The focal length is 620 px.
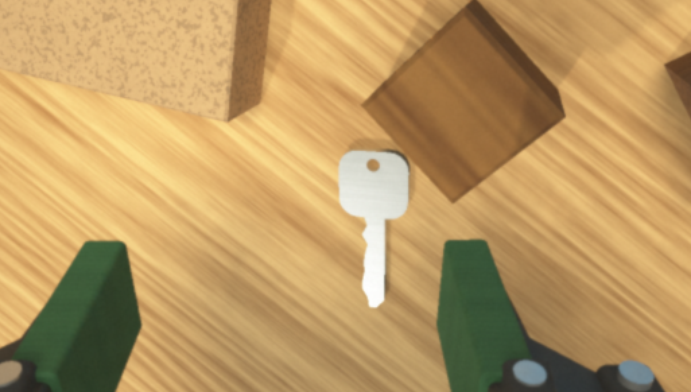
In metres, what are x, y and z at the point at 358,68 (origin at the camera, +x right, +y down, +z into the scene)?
(0.004, -0.037, 0.177)

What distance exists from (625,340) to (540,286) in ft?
0.095

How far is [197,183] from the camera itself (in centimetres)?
20.5

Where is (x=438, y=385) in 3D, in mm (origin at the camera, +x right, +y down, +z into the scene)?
(31, 63, 209)

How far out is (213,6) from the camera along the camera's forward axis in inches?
6.10

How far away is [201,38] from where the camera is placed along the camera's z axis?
6.25 inches

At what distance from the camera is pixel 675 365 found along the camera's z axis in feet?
0.609

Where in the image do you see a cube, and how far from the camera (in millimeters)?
[465, 103], 140 millimeters

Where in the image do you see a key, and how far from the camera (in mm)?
(375, 204), 187 mm

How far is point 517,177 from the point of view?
6.97 inches

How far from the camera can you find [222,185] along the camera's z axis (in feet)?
0.665

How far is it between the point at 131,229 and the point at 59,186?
1.21 inches

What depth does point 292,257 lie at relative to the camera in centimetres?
20.6

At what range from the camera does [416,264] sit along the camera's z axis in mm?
195
